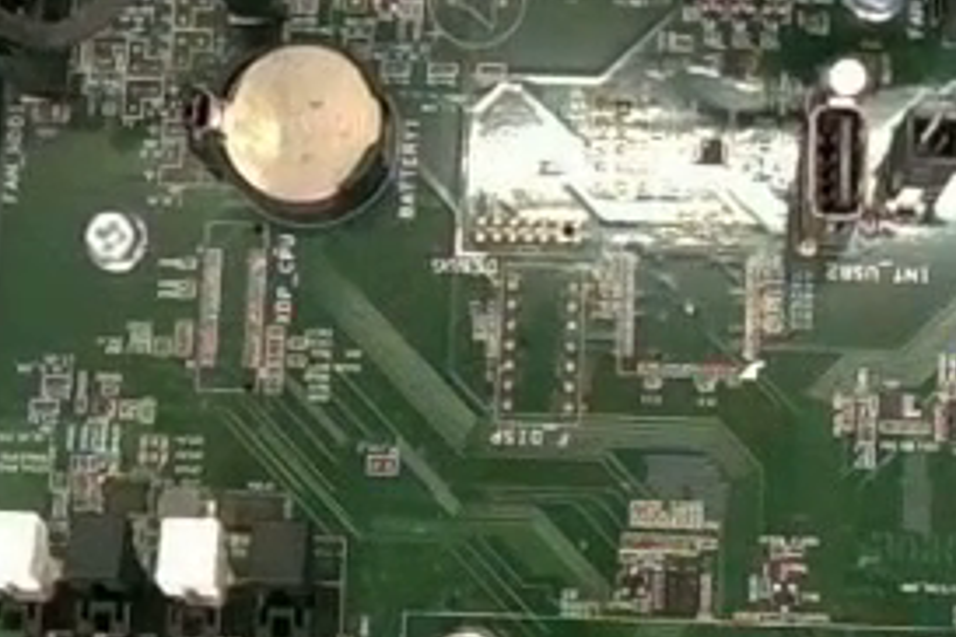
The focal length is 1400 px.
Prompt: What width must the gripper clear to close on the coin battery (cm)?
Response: 2.2 cm

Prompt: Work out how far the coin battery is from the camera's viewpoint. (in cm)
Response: 17.0 cm

